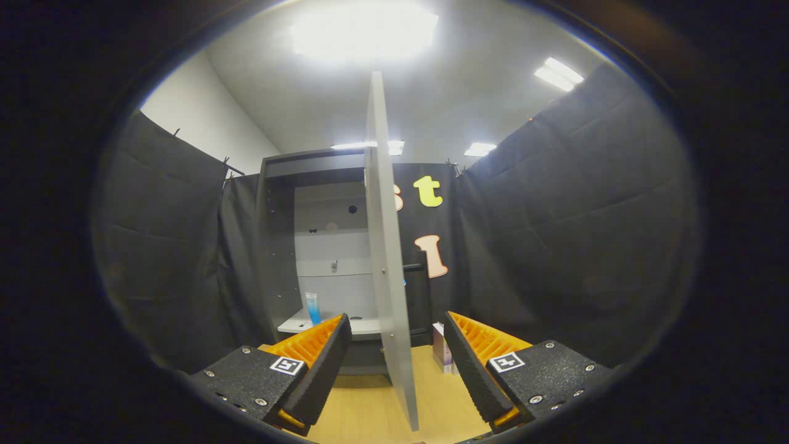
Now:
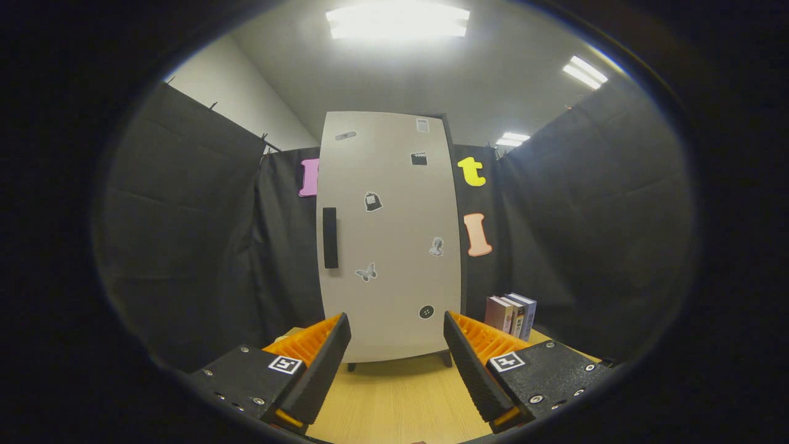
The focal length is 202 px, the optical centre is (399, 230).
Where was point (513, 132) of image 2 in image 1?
[481, 142]
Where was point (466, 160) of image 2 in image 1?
[423, 179]
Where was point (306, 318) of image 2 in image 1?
[271, 338]
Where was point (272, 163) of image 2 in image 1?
[233, 188]
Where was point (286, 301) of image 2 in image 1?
[253, 321]
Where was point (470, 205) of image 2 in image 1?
[426, 226]
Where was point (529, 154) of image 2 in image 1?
[487, 171]
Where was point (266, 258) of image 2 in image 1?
[232, 282]
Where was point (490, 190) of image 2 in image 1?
[447, 209]
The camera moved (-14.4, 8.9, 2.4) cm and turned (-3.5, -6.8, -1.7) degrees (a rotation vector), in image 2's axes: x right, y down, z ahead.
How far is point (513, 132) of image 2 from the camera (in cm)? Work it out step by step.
Match in image 1: (481, 142)
Lens distortion: too large to triangulate
Depth by eye ≈ 263.3 cm
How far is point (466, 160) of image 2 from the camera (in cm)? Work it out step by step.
Match in image 1: (423, 179)
Lens distortion: too large to triangulate
Depth by eye ≈ 141.5 cm
